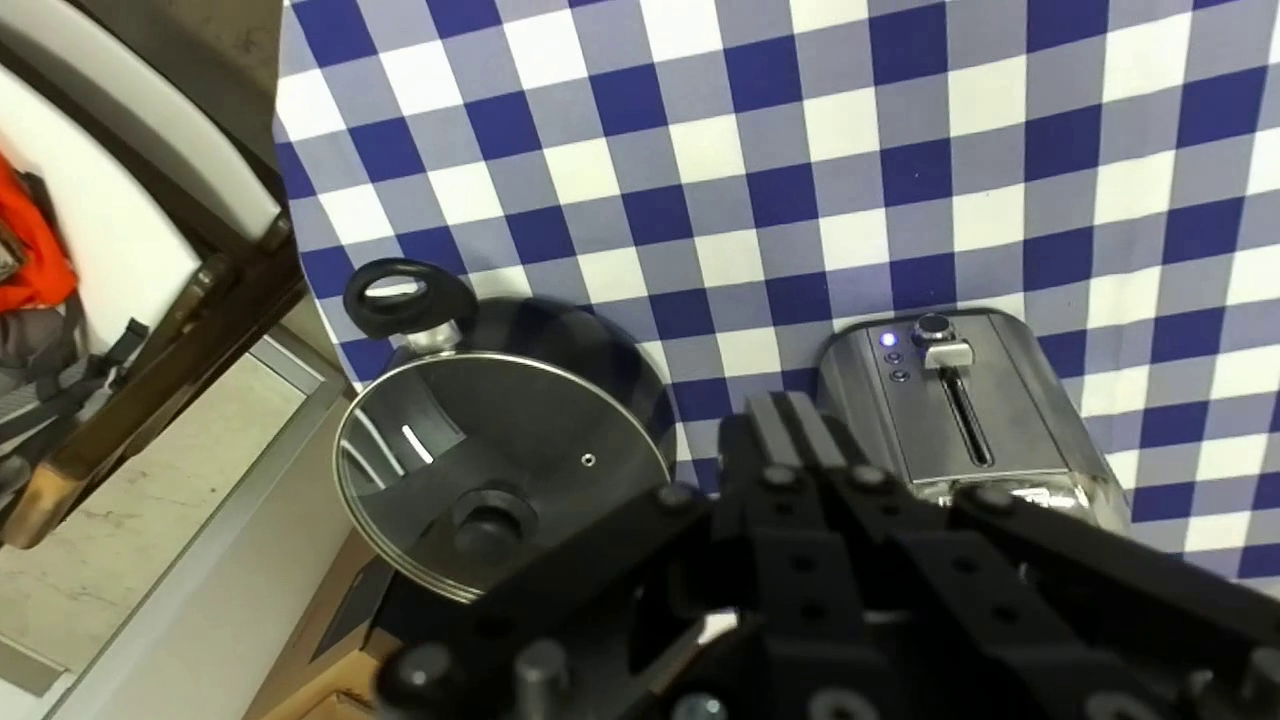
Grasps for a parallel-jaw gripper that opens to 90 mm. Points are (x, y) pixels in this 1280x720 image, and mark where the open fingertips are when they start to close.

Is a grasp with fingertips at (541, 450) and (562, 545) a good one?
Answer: No

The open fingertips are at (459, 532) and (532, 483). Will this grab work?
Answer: Yes

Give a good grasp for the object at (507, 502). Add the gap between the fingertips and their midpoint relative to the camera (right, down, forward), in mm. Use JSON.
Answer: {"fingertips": [[483, 468], [520, 557]], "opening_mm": 86, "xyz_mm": [-100, 112, 536]}

